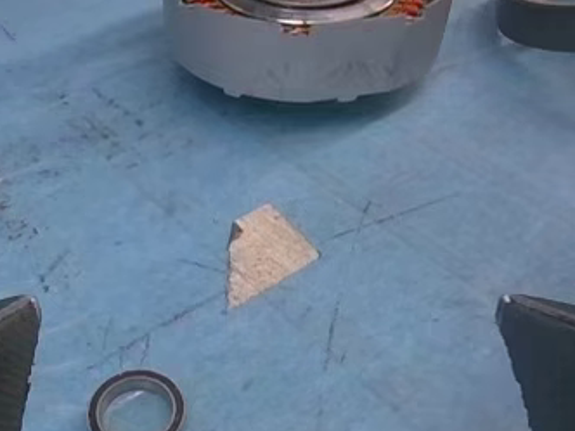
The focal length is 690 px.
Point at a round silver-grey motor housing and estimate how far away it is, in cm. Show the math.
Pixel: (303, 30)
Edges: (165, 8), (449, 8)
Apparent size = 449 - 165 = 284 px
Physical size ≈ 8.8 cm
Depth = focal length * physical size / apparent size = 690 * 8.8 / 284 = 21.4 cm
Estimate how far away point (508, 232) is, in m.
0.18
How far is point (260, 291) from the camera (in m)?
0.17
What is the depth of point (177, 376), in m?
0.15
